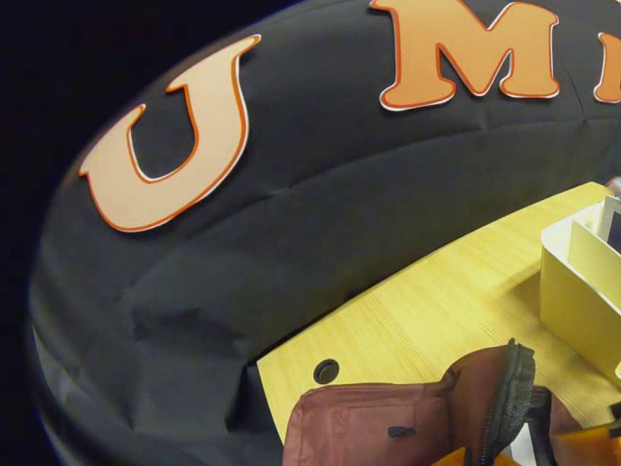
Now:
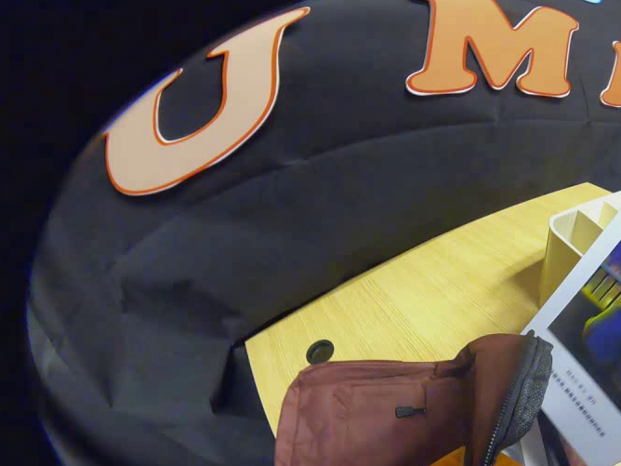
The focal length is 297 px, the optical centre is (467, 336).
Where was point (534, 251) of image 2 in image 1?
[535, 260]
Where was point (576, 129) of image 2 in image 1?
[572, 129]
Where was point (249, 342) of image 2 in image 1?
[260, 362]
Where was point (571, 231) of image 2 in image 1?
[568, 241]
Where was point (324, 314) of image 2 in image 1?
[330, 334]
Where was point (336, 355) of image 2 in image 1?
[341, 374]
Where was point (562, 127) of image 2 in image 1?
[557, 129]
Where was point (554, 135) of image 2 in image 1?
[549, 137]
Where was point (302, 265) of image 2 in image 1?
[303, 287]
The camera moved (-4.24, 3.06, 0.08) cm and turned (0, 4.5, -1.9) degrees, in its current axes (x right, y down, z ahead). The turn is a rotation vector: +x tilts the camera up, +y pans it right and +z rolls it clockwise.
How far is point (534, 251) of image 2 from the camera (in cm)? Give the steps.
Match in image 1: (535, 260)
Lens distortion: too large to triangulate
Depth by eye ~ 64.2 cm
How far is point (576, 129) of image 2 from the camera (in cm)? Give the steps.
Match in image 1: (572, 129)
Lens distortion: too large to triangulate
Depth by eye ~ 53.2 cm
